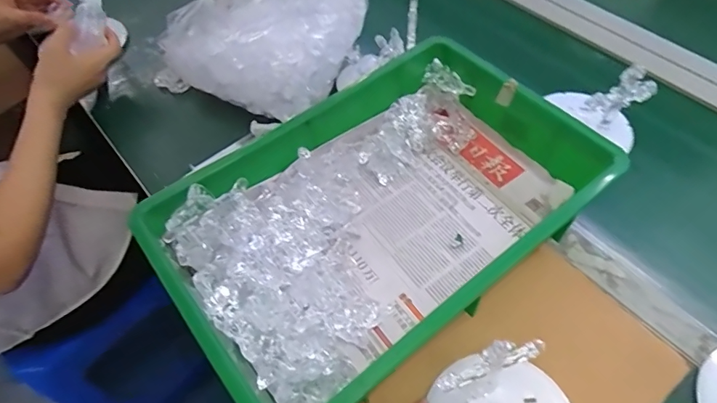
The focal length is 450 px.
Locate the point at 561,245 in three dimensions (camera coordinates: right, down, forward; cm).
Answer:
(22.2, 4.8, 48.4)

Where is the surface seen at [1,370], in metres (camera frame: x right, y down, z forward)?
(-0.810, 0.386, 1.028)

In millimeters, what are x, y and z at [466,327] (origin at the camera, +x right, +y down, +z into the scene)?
(107, 124, 435)

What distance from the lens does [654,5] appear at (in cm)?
81.1

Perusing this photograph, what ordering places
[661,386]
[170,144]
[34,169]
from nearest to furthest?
[661,386] < [34,169] < [170,144]

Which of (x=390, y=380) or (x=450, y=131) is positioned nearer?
(x=390, y=380)

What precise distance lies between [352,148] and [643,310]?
0.353 metres

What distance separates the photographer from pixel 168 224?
1.467 feet

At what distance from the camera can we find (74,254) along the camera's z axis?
694mm

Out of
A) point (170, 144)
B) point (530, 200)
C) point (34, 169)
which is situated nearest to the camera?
point (530, 200)

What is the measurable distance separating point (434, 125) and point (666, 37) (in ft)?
1.908

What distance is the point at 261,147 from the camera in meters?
0.479

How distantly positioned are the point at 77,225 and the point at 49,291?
111 millimetres

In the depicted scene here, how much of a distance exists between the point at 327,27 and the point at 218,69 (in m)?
0.152

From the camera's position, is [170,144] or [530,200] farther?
[170,144]

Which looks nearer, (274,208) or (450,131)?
(274,208)

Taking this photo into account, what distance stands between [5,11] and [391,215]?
2.335 ft

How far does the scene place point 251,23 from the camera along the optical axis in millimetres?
579

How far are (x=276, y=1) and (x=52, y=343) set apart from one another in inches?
25.60

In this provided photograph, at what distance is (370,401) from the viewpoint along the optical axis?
39.7 centimetres

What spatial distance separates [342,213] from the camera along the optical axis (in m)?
0.500

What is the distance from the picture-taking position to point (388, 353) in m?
0.342

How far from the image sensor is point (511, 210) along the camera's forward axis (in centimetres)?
51.3
